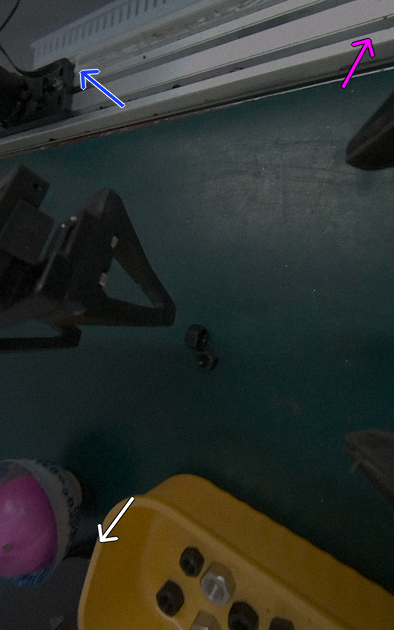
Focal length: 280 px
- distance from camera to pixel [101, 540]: 224 millimeters
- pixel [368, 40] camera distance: 197 millimeters
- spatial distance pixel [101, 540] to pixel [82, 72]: 479 millimeters
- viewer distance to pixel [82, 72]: 325 millimeters
